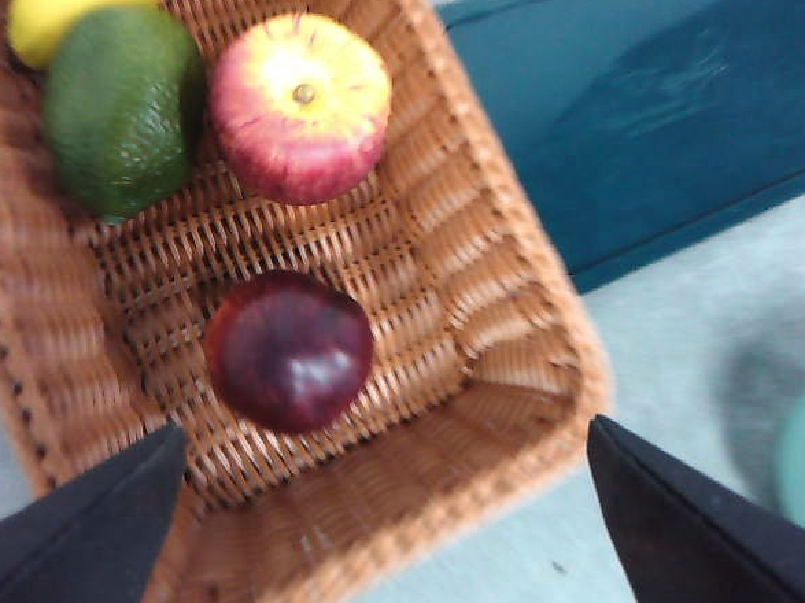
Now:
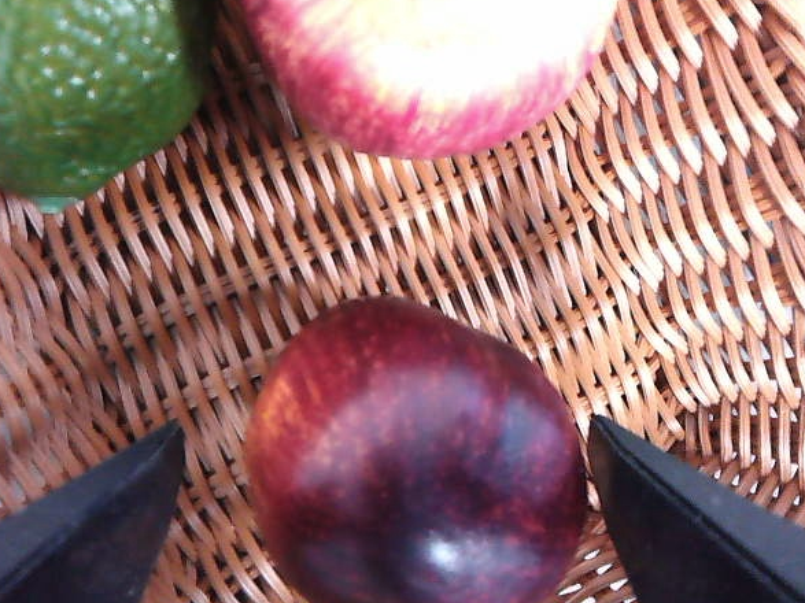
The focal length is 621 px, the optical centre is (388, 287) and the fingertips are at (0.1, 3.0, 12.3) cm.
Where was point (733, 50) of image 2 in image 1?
[453, 154]
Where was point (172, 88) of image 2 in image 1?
[177, 165]
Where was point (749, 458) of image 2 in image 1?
[501, 379]
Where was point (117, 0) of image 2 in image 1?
[157, 126]
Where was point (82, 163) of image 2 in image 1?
[132, 199]
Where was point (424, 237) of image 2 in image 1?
[313, 255]
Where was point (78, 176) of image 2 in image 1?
[130, 205]
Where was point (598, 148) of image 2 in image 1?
[408, 207]
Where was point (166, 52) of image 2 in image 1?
[176, 149]
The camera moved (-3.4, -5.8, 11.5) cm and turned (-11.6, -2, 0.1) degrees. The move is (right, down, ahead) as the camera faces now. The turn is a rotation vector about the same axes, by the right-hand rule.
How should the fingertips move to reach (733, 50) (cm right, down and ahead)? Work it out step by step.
In image 1: (453, 154)
Lens distortion: small
Corrected for the turn = (453, 154) rotated by (11.6, 2, -0.1) degrees = (480, 13)
Shift in x = 480 - 733 = -253 px
Pixels from centre = 480 - 388 = 92 px
Depth = (focal length * move right - pixels from centre * move ahead) / shift = (621 * (-3.4) - 92 * 11.5) / (-253) = (-2111.4 - 1058) / (-253) = -3169.4 / (-253) = 12.5 cm
Right of the camera = (x - centre x) * depth / focal length = (733 - 388) * 12.5 / 621 = 6.9 cm
Down from the camera = (y - centre y) * depth / focal length = (50 - 287) * 12.5 / 621 = -4.8 cm
From the fingertips = (right, down, depth) - fingertips = (6.9, -4.8, 12.5) - (0.1, 3.0, 12.3) = (6.8, -7.8, 0.2) cm
Between the fingers? no
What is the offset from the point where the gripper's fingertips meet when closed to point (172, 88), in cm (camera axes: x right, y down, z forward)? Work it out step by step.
In image 1: (177, 165)
Lens distortion: small
Corrected for the turn = (177, 165) rotated by (11.6, 2, -0.1) degrees = (188, 30)
Shift in y = 30 - 88 = -58 px
Pixels from centre = 30 - 287 = -257 px
Depth = (focal length * move down - pixels from centre * move ahead) / shift = (621 * (-5.8) - (-257) * 11.5) / (-58) = (-3601.8 - (-2955.5)) / (-58) = -646.3 / (-58) = 11.1 cm
Right of the camera = (x - centre x) * depth / focal length = (172 - 388) * 11.1 / 621 = -3.9 cm
Down from the camera = (y - centre y) * depth / focal length = (88 - 287) * 11.1 / 621 = -3.6 cm
From the fingertips = (right, down, depth) - fingertips = (-3.9, -3.6, 11.1) - (0.1, 3.0, 12.3) = (-4.0, -6.6, -1.2) cm
Between the fingers? no
